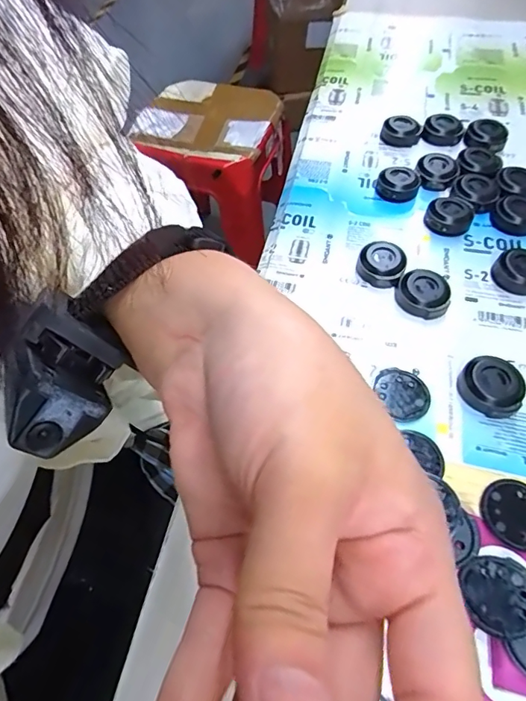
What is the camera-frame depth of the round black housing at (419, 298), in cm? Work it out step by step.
Edge pixels: (394, 295), (450, 295)
Actual size across the view ~ 3.4 cm
Size in the image = 450 - 394 = 56 px
Focal length ~ 470 px
Distance from the camera = focal length * actual size / size in the image = 470 * 3.4 / 56 = 28.5 cm
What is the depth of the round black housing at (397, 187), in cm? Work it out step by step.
Edge pixels: (374, 185), (420, 185)
Actual size across the view ~ 3.4 cm
Size in the image = 420 - 374 = 46 px
Distance from the camera = focal length * actual size / size in the image = 470 * 3.4 / 46 = 34.7 cm
